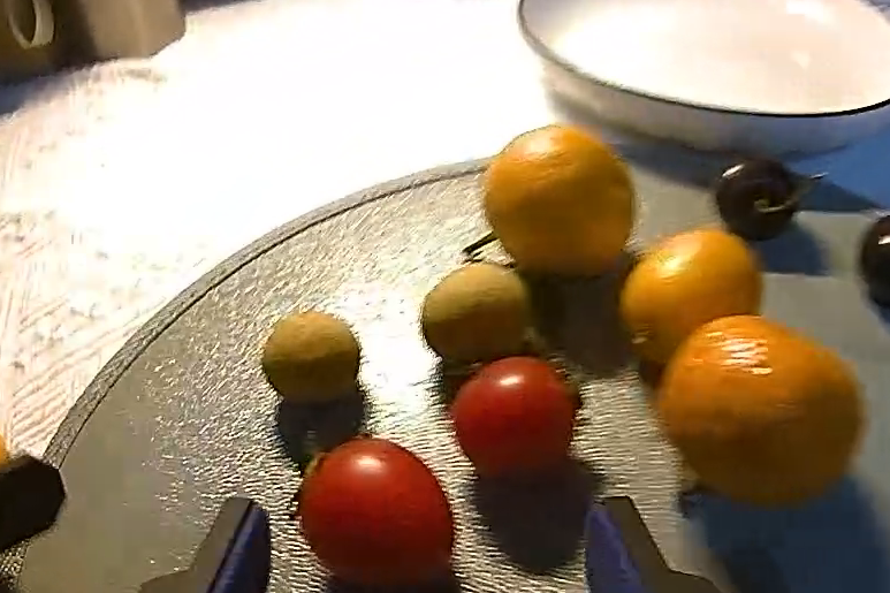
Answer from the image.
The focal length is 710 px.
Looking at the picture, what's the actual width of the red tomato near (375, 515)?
31 mm.
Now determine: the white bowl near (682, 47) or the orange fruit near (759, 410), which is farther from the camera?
The white bowl.
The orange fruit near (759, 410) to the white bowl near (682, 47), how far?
232 mm.
